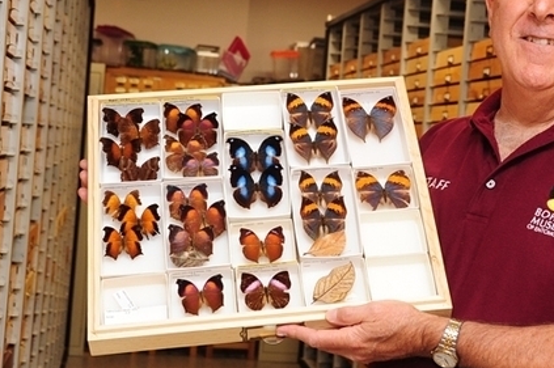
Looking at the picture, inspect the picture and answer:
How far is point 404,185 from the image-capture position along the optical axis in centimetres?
208

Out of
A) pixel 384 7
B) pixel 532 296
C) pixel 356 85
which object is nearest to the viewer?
pixel 532 296

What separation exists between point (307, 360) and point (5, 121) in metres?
5.60

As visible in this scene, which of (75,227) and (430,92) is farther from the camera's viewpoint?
(75,227)

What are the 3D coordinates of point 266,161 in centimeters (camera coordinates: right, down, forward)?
(-2, -4, 210)

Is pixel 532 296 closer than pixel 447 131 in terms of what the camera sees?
Yes

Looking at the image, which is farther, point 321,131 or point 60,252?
point 60,252

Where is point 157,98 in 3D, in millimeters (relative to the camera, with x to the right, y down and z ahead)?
(-247, -177, 2173)

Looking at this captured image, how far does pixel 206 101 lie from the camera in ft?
7.14

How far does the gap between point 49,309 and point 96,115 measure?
348 centimetres

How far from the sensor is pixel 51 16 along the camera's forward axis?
394cm

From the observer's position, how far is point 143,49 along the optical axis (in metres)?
9.37

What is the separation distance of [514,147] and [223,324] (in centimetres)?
66

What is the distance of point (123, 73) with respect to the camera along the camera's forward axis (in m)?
9.17

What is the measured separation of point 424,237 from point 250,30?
29.7 feet

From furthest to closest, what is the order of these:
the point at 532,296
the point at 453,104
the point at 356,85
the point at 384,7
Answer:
the point at 384,7, the point at 453,104, the point at 356,85, the point at 532,296

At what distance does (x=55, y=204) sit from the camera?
206 inches

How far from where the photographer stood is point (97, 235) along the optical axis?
79.3 inches

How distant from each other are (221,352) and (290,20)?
3750 millimetres

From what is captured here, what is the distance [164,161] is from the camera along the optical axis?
2118 mm

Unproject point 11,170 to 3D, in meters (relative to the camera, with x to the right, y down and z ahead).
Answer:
(-0.77, -0.04, 3.04)

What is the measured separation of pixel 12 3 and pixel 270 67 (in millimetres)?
8137

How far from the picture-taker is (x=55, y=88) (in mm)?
4548
